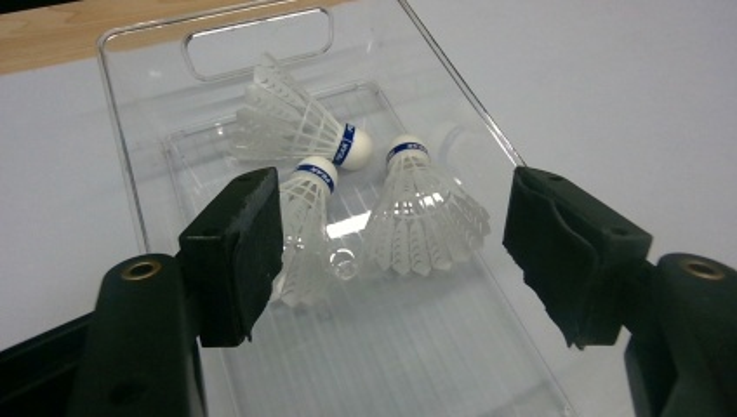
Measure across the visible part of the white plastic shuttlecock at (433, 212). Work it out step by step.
Real size ~ 6.1 cm
Edge pixels: (379, 197), (489, 229)
Size in the image = sqrt((489 - 379)**2 + (229 - 197)**2) = 115 px
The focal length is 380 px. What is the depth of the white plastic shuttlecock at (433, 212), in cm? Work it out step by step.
Depth = focal length * real size / size in the image = 380 * 6.1 / 115 = 20.2 cm
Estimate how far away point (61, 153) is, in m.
0.233
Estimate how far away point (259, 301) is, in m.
0.088
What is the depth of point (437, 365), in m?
0.194
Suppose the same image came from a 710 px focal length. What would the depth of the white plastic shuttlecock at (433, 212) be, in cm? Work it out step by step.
Depth = focal length * real size / size in the image = 710 * 6.1 / 115 = 37.7 cm
